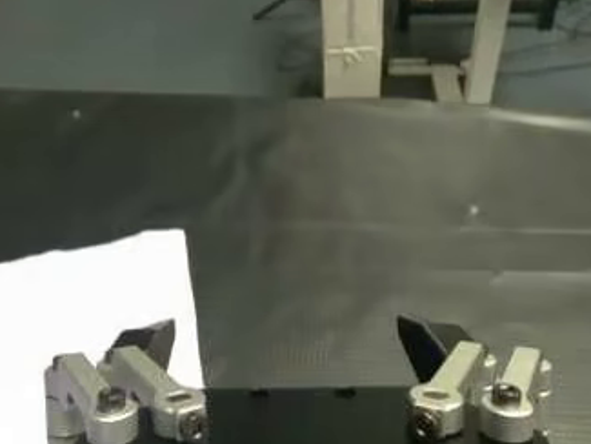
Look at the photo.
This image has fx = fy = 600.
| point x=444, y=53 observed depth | 206.0 cm |
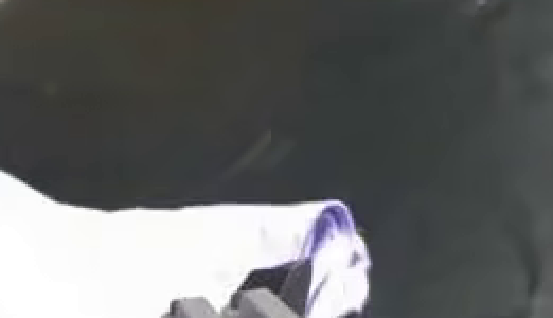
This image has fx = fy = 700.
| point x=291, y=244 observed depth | 31.5 cm |
